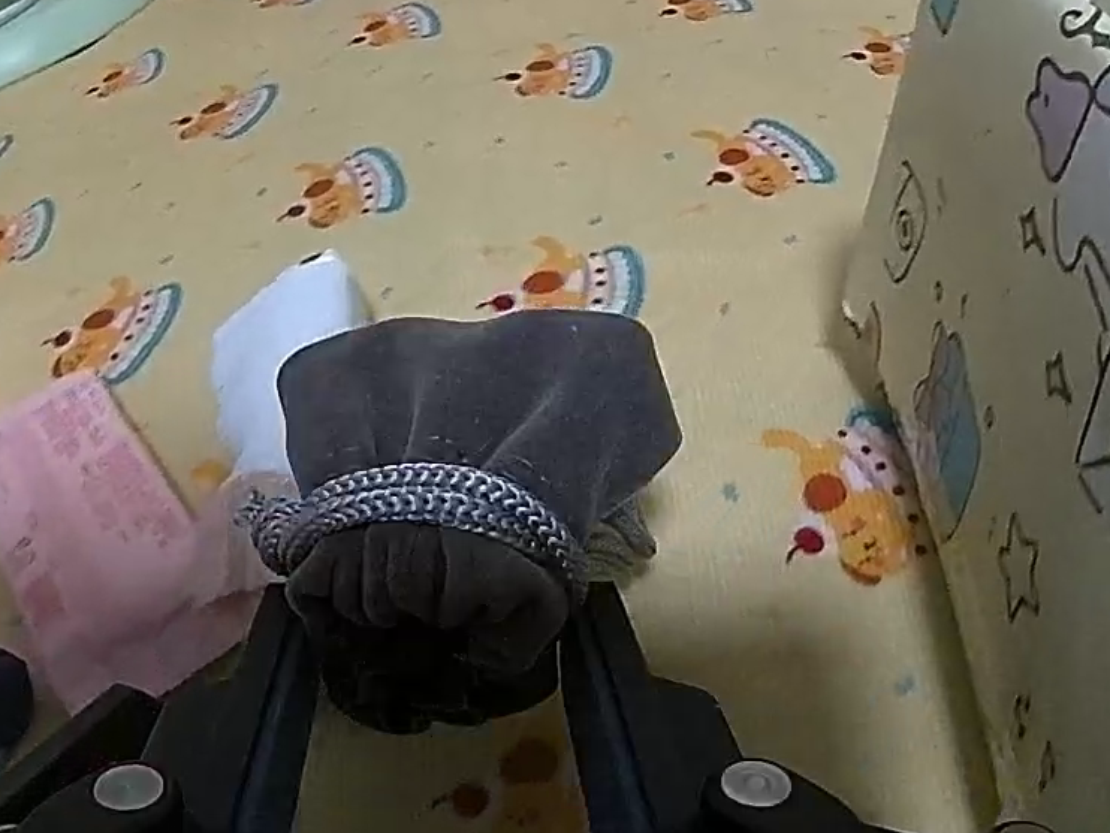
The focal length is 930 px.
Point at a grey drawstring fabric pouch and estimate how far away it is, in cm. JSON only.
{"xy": [457, 459], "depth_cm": 10.8}
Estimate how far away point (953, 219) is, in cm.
11.9
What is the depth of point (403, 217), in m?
0.247
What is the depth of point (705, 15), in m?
0.314
